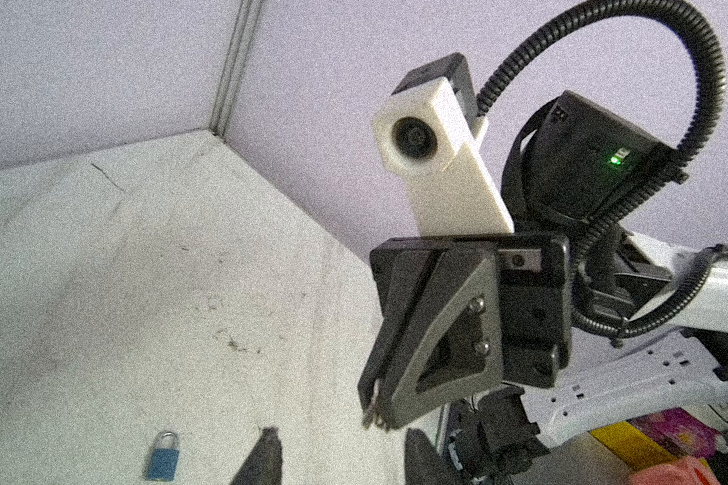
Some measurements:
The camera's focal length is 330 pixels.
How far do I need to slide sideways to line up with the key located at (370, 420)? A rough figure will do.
10 millimeters right, approximately.

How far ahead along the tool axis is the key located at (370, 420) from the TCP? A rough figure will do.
27 millimeters forward.

